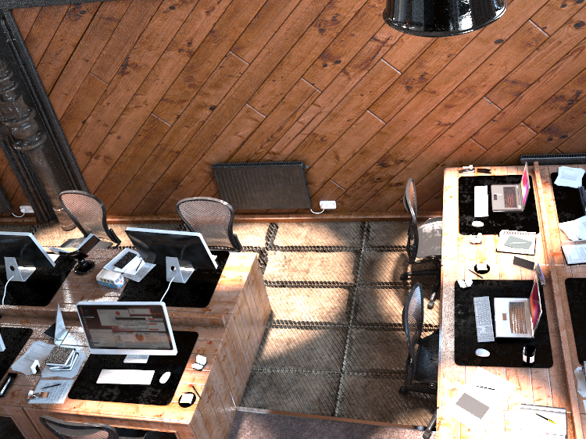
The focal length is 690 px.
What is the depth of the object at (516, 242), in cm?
587.7
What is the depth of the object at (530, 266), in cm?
559.4
